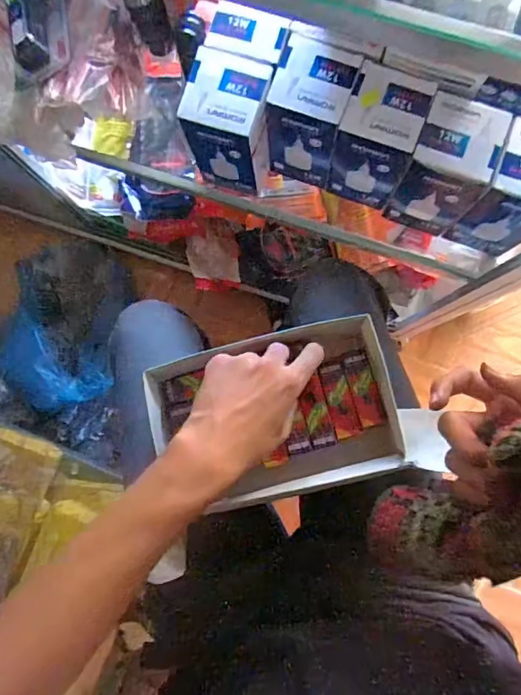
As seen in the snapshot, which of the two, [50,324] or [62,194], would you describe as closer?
[62,194]

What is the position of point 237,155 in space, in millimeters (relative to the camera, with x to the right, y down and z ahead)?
(-27, -227, 557)

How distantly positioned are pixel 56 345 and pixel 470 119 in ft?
2.958

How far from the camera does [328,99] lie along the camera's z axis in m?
0.505

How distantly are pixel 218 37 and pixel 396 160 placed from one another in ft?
0.785

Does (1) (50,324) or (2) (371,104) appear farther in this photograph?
(1) (50,324)

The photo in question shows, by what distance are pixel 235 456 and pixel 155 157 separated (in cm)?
71.6

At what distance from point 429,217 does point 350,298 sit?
1.351 feet

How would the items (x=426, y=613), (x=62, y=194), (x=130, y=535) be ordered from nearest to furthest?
1. (x=130, y=535)
2. (x=426, y=613)
3. (x=62, y=194)

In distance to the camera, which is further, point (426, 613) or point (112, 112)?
point (112, 112)

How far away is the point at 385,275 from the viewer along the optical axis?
1052 millimetres

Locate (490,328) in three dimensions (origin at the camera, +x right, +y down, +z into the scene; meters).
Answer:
(0.533, -0.044, 1.093)

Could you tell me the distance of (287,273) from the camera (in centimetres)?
102.2

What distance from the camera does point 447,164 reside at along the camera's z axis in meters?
0.500

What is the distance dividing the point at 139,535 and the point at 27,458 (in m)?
0.621

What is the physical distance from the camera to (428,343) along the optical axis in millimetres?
1103

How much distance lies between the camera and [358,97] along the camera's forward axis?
0.509m

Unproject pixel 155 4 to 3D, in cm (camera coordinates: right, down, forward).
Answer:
(-14.1, -46.3, 63.6)

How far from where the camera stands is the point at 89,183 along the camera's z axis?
0.910m

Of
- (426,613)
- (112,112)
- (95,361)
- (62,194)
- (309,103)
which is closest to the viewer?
(426,613)

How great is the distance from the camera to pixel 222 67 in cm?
51.5

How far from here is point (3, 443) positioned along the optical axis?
838 millimetres

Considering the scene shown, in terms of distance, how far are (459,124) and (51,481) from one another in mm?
844
